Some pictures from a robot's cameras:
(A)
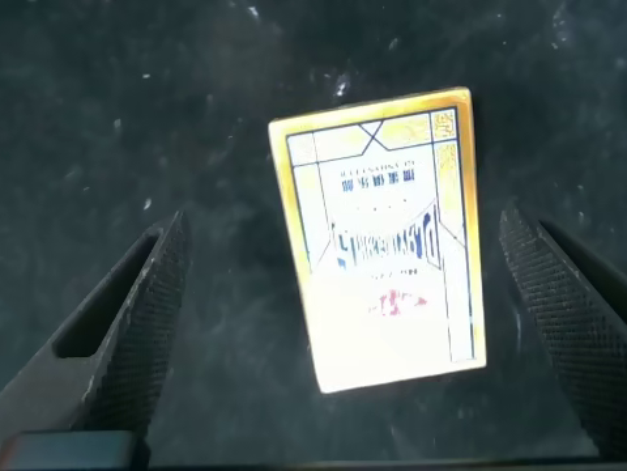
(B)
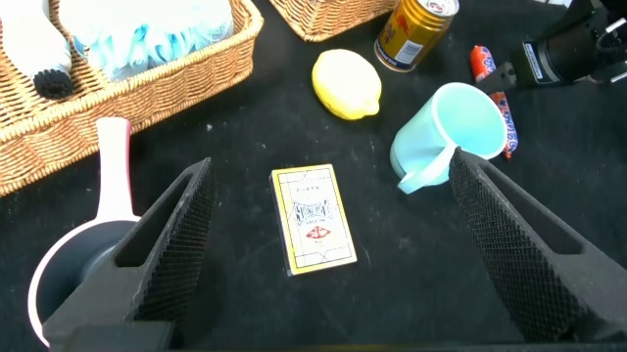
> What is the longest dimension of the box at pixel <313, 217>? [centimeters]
Somewhere around 9.8 cm.
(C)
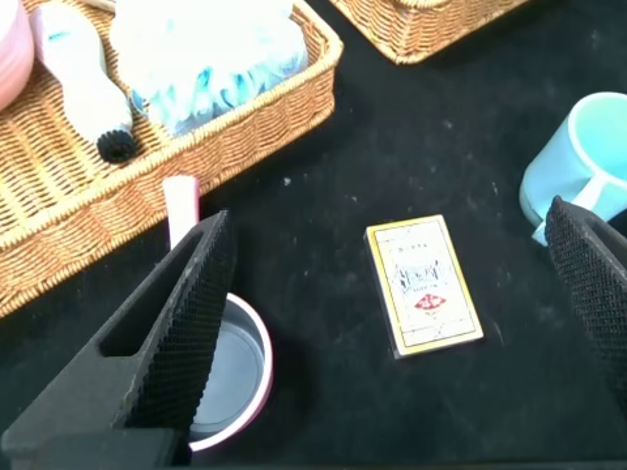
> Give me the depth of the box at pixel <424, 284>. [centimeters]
Somewhere near 30.4 cm.
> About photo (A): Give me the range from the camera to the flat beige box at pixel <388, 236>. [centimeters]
I'd estimate 13.8 cm.
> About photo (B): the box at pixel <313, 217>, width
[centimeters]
The box at pixel <313, 217>: about 6.3 cm.
